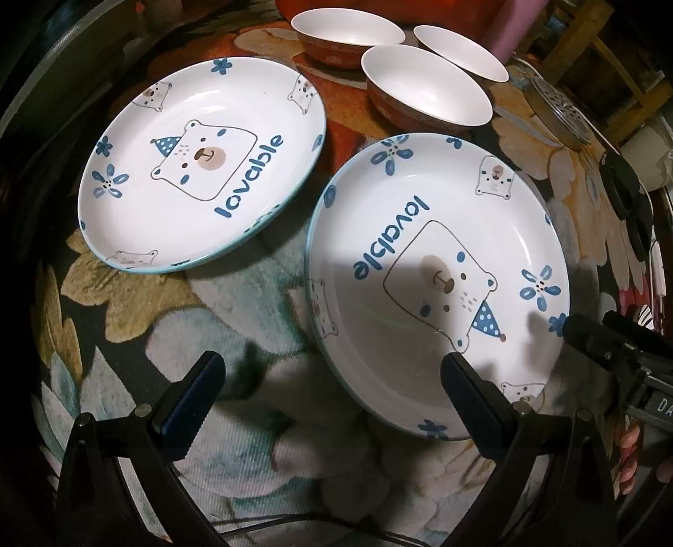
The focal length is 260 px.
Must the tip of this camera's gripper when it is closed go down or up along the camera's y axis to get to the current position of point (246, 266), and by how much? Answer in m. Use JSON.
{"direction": "up", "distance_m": 0.043}

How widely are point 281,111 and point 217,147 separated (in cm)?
5.4

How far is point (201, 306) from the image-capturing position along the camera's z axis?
0.468ft

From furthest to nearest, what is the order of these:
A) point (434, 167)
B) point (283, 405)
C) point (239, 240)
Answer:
point (434, 167)
point (283, 405)
point (239, 240)

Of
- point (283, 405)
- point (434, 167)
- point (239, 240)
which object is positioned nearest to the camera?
point (239, 240)

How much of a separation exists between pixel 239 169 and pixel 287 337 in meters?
0.113

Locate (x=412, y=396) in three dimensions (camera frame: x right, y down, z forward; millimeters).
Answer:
(45, 66, 134)

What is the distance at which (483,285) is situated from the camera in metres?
0.156

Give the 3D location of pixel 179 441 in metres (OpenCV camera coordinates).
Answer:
(-0.051, 0.053, 0.062)

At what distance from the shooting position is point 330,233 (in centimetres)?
13.5

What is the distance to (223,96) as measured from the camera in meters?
0.160

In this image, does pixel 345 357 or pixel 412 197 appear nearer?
pixel 345 357

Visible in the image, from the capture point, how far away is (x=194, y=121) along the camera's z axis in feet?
0.517

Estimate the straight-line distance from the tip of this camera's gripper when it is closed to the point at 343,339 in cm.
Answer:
0.7

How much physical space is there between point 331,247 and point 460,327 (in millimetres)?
94

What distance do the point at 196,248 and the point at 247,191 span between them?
0.157 feet

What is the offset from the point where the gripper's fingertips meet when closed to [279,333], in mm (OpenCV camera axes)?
(-32, -4, 14)

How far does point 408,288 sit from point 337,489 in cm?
13.8

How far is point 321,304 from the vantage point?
0.400ft

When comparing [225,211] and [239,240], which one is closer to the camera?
[239,240]

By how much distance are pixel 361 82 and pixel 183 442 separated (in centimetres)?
28.8

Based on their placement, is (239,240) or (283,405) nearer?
(239,240)

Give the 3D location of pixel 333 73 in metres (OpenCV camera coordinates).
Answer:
(-0.002, -0.202, 0.194)

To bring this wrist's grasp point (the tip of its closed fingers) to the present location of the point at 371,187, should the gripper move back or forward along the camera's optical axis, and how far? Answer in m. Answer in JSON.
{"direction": "forward", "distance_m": 0.019}

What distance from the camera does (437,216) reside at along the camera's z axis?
16.1 centimetres

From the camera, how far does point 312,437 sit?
0.134 meters

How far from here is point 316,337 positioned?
0.110 metres
